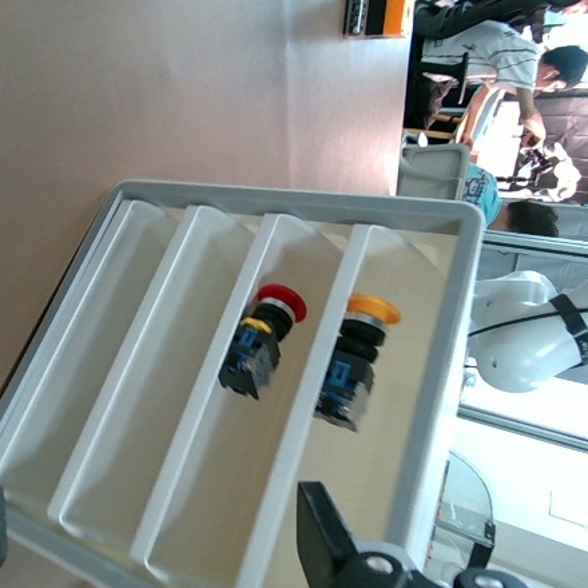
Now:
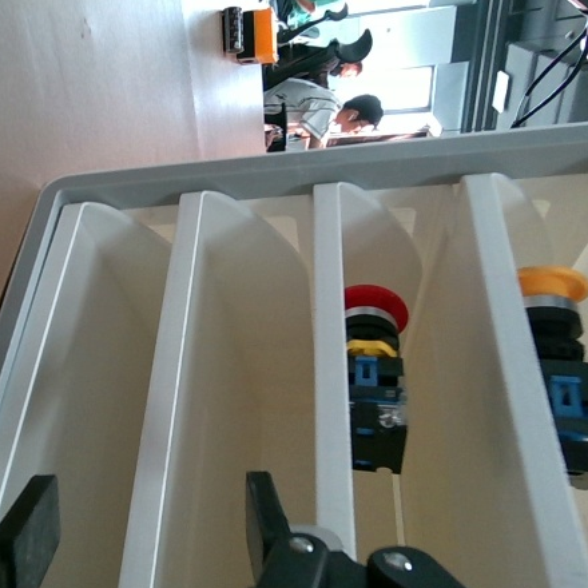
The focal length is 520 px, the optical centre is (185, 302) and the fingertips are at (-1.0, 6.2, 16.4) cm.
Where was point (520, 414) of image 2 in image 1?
[305, 377]
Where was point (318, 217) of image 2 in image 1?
[257, 237]
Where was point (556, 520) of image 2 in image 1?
[291, 440]
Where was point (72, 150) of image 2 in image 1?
[143, 154]
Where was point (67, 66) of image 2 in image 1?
[141, 101]
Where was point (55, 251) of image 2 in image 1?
[109, 232]
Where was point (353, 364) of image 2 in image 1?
[242, 331]
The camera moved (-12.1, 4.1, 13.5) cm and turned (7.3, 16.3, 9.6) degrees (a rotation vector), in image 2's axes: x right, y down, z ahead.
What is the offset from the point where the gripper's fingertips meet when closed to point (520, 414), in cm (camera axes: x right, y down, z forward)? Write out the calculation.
Same point in image 1: (305, 377)
Lens distortion: small
Without the rotation = (305, 377) rotated by (-7.3, -16.3, -9.6) degrees = (173, 434)
Disparity in x = 173 − 520 = -347 px
Pixels from centre = 173 − 185 = -12 px
Depth = (focal length × move right − pixels from centre × move ahead) ÷ disparity = (520 × (-12.1) − (-12) × 13.5) ÷ (-347) = (-6292 − (-162)) ÷ (-347) = -6130 ÷ (-347) = 17.7 cm
Right of the camera = (x − centre x) × depth ÷ focal length = (520 − 185) × 17.7 ÷ 520 = 11.4 cm
Down from the camera = (y − centre y) × depth ÷ focal length = (414 − 302) × 17.7 ÷ 520 = 3.8 cm
Offset = (right, down, depth) − fingertips = (11.4, 3.8, 17.7) − (-1.0, 6.2, 16.4) = (12.4, -2.4, 1.3) cm
Between the fingers? no
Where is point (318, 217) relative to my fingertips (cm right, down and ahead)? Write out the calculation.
Same point in image 1: (257, 237)
Lens distortion: small
Without the rotation = (257, 237) rotated by (-7.3, -16.3, -9.6) degrees = (102, 305)
Disparity in x = 102 − 318 = -216 px
Pixels from centre = 102 − 185 = -83 px
Depth = (focal length × move right − pixels from centre × move ahead) ÷ disparity = (520 × (-12.1) − (-83) × 13.5) ÷ (-216) = (-6292 − (-1120.5)) ÷ (-216) = -5171.5 ÷ (-216) = 23.9 cm
Right of the camera = (x − centre x) × depth ÷ focal length = (318 − 185) × 23.9 ÷ 520 = 6.1 cm
Down from the camera = (y − centre y) × depth ÷ focal length = (217 − 302) × 23.9 ÷ 520 = -3.9 cm
Offset = (right, down, depth) − fingertips = (6.1, -3.9, 23.9) − (-1.0, 6.2, 16.4) = (7.1, -10.1, 7.5) cm
Between the fingers? no
